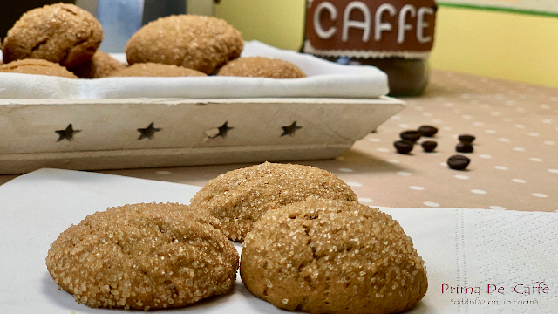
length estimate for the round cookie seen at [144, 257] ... 5.4 centimeters
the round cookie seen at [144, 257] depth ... 25.7 centimeters
